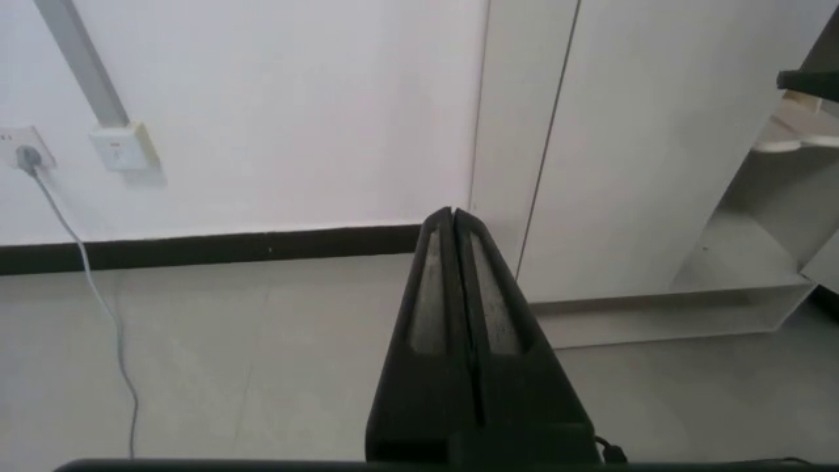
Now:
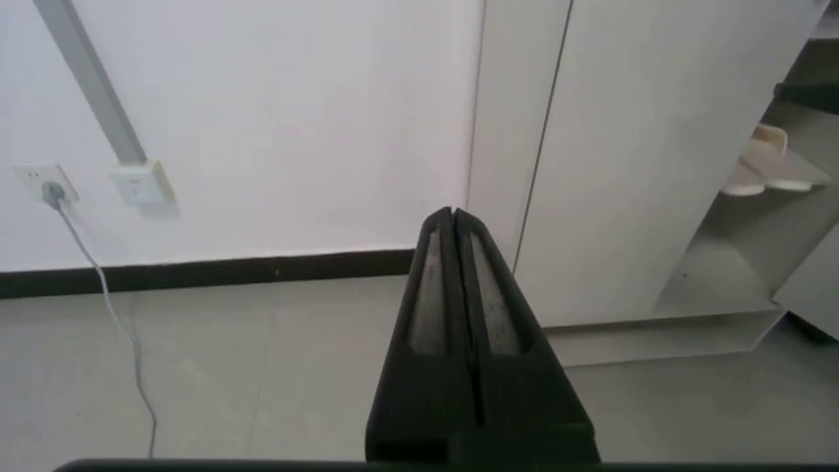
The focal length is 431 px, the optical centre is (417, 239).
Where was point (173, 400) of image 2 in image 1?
[157, 381]
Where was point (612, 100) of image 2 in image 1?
[641, 27]
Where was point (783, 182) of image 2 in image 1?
[820, 139]
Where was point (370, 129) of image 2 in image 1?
[369, 89]
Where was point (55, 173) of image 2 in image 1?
[30, 136]
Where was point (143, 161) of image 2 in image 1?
[125, 123]
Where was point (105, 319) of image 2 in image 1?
[87, 298]
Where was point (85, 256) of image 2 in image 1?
[66, 229]
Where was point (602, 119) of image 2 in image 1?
[628, 51]
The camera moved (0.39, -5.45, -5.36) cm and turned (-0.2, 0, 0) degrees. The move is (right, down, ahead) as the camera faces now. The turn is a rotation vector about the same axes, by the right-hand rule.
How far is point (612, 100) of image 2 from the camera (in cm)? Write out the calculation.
Same point in image 1: (641, 27)
Lens distortion: small
Without the rotation = (641, 27) rotated by (0.2, 0, 0) degrees = (641, 25)
Disparity in y = 25 - 100 = -75 px
Pixels from centre = 25 - 239 = -214 px
Depth = (focal length × move down - pixels from centre × move ahead) / disparity = (431 × (-5.45) - (-214) × (-5.36)) / (-75) = (-2348.95 - 1147.04) / (-75) = -3495.99 / (-75) = 46.6 cm
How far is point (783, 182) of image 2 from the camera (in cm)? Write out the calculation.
Same point in image 1: (820, 139)
Lens distortion: small
Without the rotation = (820, 139) rotated by (0.2, 0, 0) degrees = (820, 137)
Disparity in y = 137 - 182 = -45 px
Pixels from centre = 137 - 239 = -102 px
Depth = (focal length × move down - pixels from centre × move ahead) / disparity = (431 × (-5.45) - (-102) × (-5.36)) / (-45) = (-2348.95 - 546.72) / (-45) = -2895.67 / (-45) = 64.3 cm
